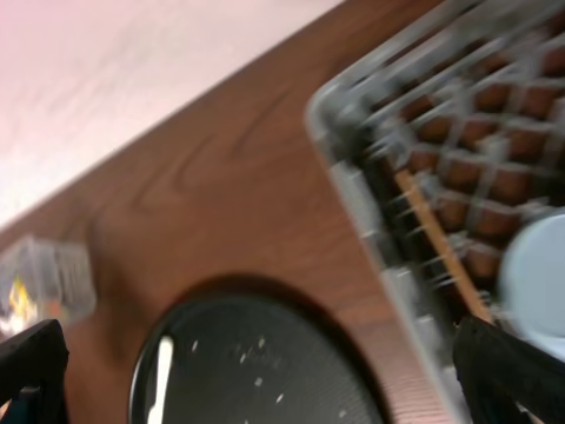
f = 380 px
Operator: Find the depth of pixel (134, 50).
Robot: Roughly 418 mm.
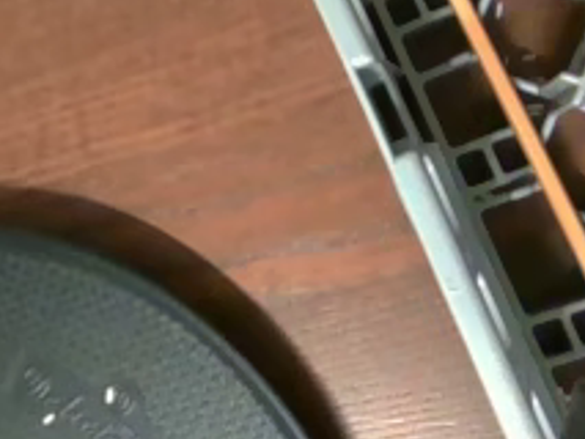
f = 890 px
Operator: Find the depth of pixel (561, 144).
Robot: Roughly 358 mm.
